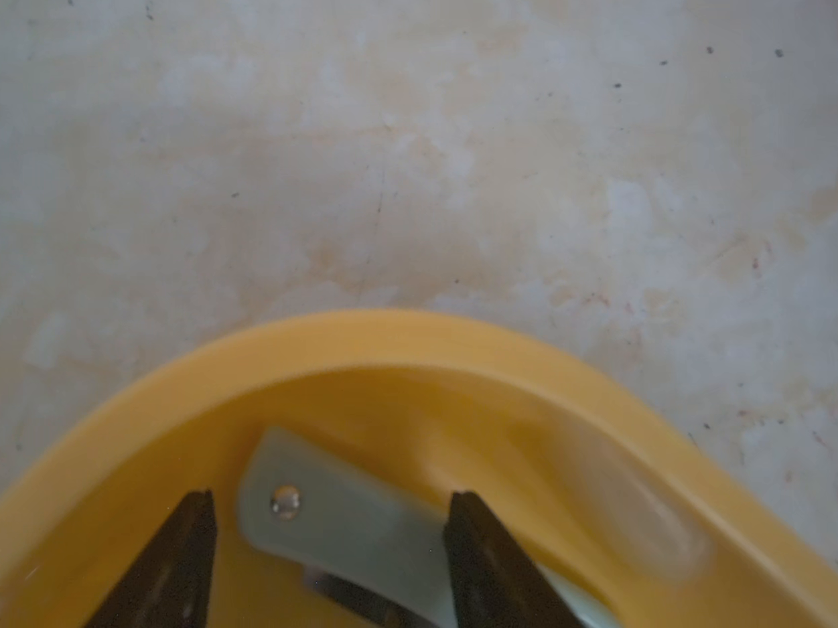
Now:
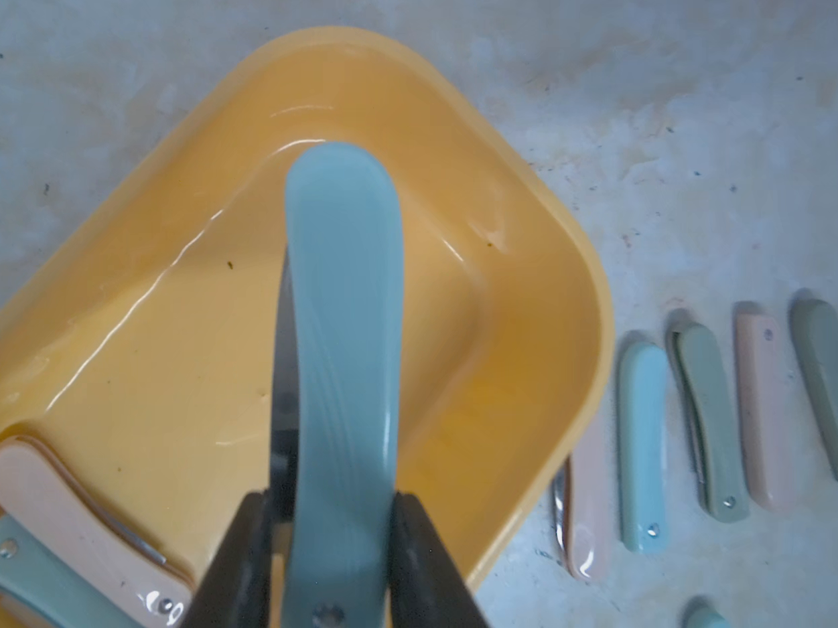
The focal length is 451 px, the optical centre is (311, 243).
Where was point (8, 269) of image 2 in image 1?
out of view
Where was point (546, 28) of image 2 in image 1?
[739, 157]
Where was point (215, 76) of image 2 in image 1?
[137, 292]
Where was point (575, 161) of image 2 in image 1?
[826, 404]
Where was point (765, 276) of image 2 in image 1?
out of view
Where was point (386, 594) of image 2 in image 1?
moved
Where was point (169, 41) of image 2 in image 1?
[56, 232]
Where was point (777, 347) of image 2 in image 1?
out of view
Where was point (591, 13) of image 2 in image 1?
[817, 125]
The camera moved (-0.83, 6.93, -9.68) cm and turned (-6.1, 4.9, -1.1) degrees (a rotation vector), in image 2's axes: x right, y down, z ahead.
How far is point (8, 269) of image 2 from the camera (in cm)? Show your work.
Same point in image 1: out of view, so can't triangulate
Depth by eye ≈ 18.5 cm
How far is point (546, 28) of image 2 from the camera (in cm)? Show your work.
Same point in image 1: (739, 157)
Lens distortion: small, but non-square pixels can throw off triangulation
Depth by eye ≈ 23.5 cm
